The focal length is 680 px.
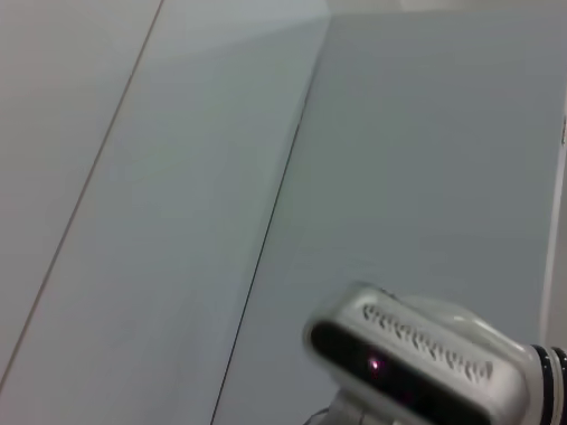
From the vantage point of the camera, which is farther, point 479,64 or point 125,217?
point 479,64

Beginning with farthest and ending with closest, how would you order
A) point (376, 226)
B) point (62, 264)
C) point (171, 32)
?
1. point (376, 226)
2. point (171, 32)
3. point (62, 264)

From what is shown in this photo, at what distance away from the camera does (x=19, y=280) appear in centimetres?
58.1

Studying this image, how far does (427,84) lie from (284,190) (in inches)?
10.28

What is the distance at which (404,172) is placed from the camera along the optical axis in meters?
0.956

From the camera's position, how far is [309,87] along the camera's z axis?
3.512 ft

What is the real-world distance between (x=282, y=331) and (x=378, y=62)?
0.439 metres

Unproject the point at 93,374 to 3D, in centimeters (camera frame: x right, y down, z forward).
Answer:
(-18.9, 16.1, 67.8)

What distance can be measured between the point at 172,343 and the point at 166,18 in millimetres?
371

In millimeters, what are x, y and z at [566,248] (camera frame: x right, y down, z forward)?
(714, 92, 1756)

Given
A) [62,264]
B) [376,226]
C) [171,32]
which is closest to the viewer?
[62,264]

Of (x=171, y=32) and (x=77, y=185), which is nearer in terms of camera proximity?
(x=77, y=185)

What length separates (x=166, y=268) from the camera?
77.5 centimetres

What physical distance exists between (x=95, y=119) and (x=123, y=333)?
22.8 cm

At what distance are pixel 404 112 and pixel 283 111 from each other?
0.176 m

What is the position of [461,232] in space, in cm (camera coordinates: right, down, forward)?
(23.1, 2.5, 89.5)

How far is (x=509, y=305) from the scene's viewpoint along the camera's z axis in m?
0.840

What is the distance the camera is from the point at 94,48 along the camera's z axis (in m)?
0.640

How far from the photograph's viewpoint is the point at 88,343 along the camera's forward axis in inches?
26.28

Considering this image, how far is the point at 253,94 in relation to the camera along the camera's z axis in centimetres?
91.9

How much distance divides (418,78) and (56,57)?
22.86 inches

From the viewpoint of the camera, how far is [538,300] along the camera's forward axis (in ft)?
2.728

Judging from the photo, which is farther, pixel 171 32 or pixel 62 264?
pixel 171 32
